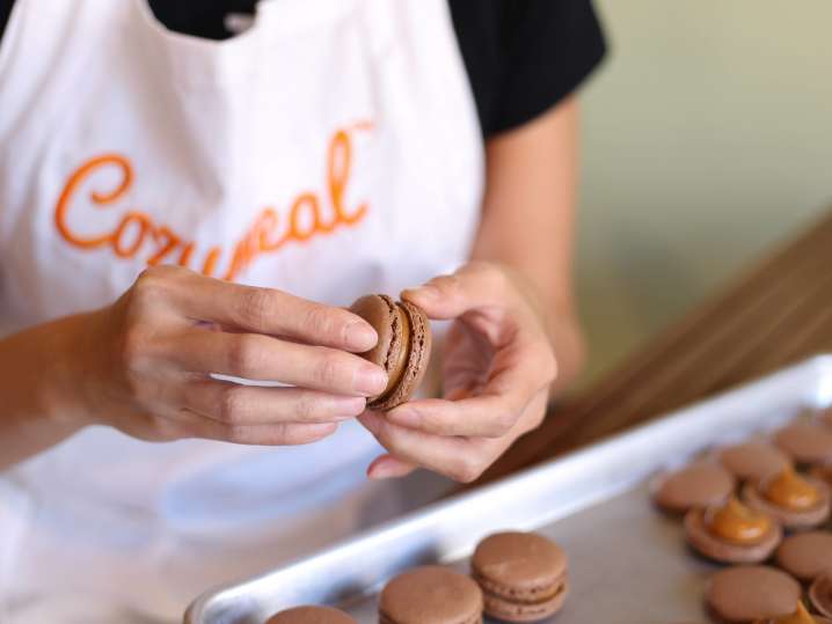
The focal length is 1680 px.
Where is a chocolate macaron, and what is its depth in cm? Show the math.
Pixel: (396, 346)
Edges: (388, 296), (403, 402)
Size in the image = sqrt((403 - 388)^2 + (402 - 296)^2) = 107 px
Actual size: about 4.4 cm
Depth = focal length * actual size / size in the image = 1680 * 4.4 / 107 = 69.1 cm
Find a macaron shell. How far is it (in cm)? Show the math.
Pixel: (411, 361)
Edges: (395, 406), (423, 310)
Size in the image = sqrt((423 - 395)^2 + (406 - 310)^2) = 100 px
Actual size: about 4.1 cm
Depth = focal length * actual size / size in the image = 1680 * 4.1 / 100 = 68.9 cm
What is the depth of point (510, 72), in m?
0.941
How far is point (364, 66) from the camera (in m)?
0.858
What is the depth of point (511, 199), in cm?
96.4
